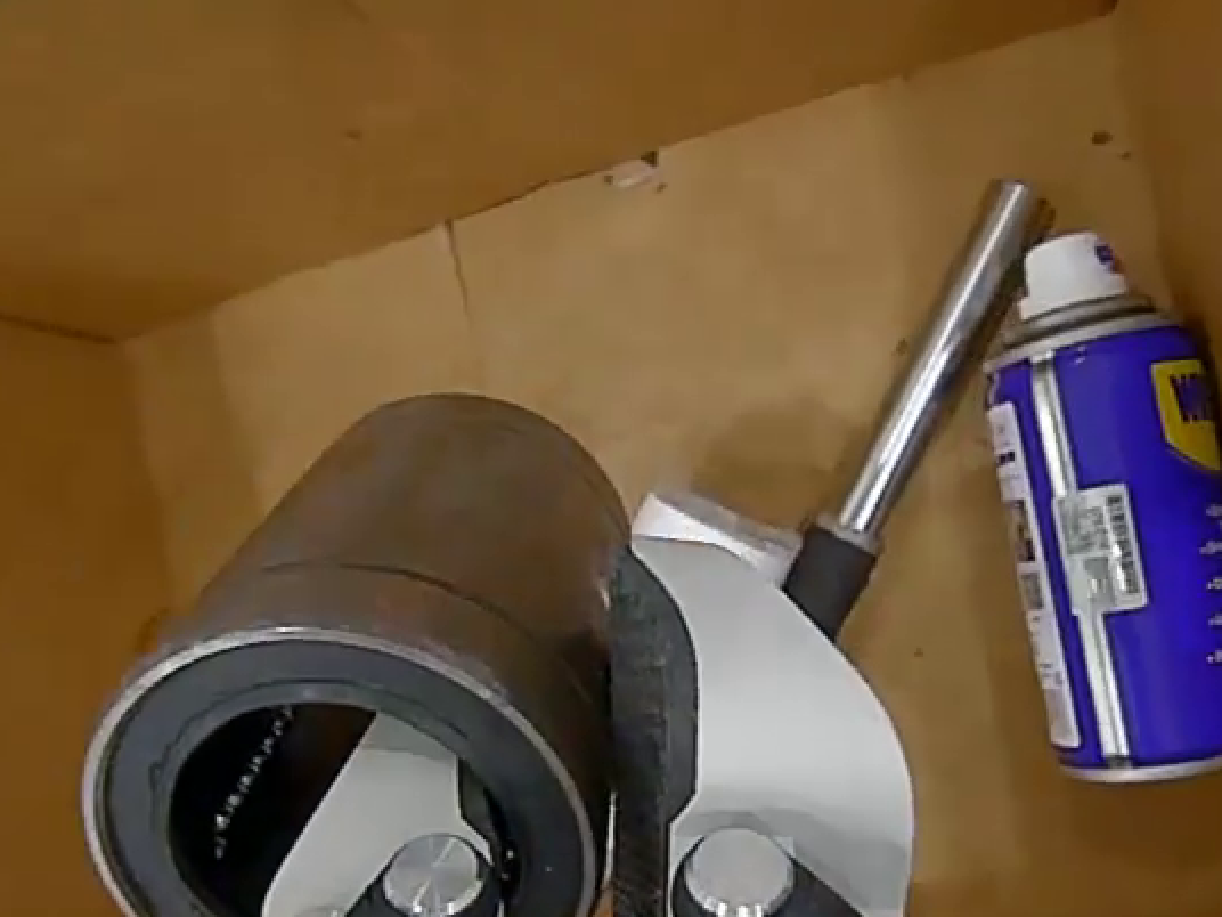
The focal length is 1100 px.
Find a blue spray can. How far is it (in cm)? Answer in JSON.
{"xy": [1100, 393], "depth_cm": 19.6}
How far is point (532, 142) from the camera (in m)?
0.260
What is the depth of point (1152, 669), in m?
0.196
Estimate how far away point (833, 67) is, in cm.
25.5
